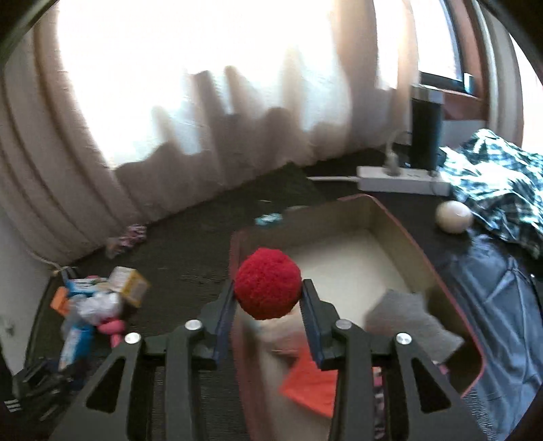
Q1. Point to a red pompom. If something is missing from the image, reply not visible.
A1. (268, 283)

